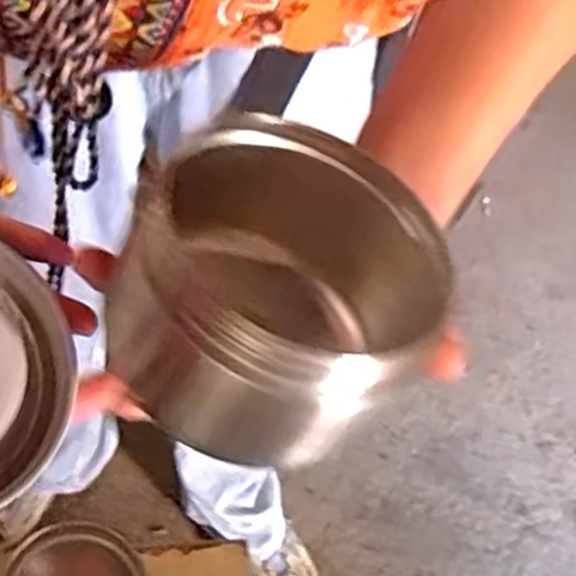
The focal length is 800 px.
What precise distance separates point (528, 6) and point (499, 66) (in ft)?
0.089

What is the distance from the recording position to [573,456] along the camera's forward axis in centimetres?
134.8

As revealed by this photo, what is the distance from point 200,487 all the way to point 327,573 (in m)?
0.290

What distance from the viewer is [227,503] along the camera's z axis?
102.8 centimetres

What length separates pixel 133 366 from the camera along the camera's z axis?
275mm

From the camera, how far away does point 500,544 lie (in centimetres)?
124.5

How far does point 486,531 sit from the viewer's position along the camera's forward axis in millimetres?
1251

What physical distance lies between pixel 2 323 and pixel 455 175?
0.217 meters

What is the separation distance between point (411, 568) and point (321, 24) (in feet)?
3.349

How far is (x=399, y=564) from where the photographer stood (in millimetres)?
1199

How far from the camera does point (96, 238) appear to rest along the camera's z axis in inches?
25.85

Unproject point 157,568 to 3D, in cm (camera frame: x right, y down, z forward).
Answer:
(-10.0, 21.4, 58.8)

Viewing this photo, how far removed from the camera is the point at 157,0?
10.88 inches

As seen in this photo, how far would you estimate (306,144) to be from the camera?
0.931 ft

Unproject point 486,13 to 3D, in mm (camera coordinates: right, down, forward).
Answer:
(86, -120, 374)

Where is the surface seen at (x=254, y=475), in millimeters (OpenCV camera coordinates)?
(-47, 252, 1058)
